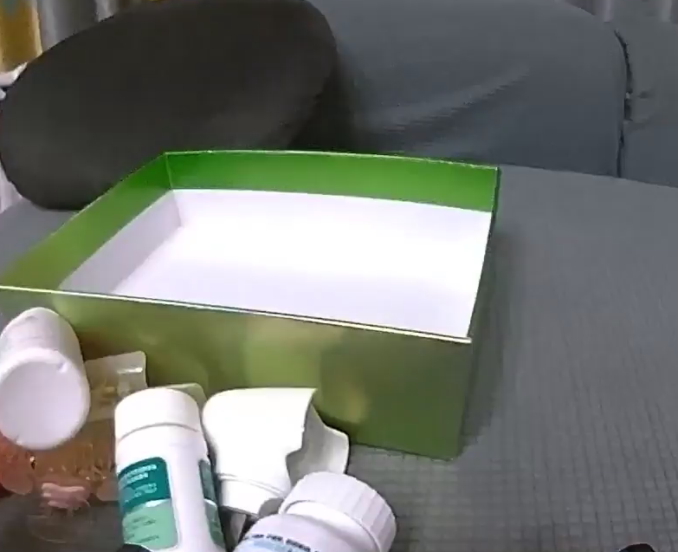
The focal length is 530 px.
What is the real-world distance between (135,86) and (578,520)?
53.3cm

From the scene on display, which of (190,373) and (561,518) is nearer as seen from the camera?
(561,518)

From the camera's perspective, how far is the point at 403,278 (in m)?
0.363

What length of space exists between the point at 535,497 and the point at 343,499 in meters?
0.096

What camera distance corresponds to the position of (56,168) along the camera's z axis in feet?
1.621

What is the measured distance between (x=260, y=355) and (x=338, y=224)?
0.646 feet

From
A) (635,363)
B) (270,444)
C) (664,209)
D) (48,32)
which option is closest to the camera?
(270,444)

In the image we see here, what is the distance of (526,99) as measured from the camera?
1.938ft

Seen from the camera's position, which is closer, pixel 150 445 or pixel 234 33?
pixel 150 445

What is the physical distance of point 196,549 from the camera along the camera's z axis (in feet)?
0.524

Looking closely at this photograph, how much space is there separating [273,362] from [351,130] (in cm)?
44.8

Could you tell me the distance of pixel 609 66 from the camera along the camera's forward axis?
574 mm

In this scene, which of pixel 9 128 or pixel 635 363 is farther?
pixel 9 128

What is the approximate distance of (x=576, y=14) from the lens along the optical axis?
60.9cm

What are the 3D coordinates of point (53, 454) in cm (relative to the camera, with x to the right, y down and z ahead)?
(-12.4, 6.9, 19.5)

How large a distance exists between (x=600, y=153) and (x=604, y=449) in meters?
0.482

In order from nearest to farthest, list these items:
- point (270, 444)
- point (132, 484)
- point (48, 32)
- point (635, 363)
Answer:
point (132, 484), point (270, 444), point (635, 363), point (48, 32)

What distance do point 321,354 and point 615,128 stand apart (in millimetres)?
552

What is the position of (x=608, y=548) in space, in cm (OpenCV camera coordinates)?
(11.3, 10.9, 18.0)

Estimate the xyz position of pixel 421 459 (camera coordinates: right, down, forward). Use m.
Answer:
(0.038, 0.084, 0.232)

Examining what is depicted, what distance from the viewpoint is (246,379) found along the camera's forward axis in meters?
0.241

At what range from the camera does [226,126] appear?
18.27 inches

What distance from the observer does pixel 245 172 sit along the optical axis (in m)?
0.411
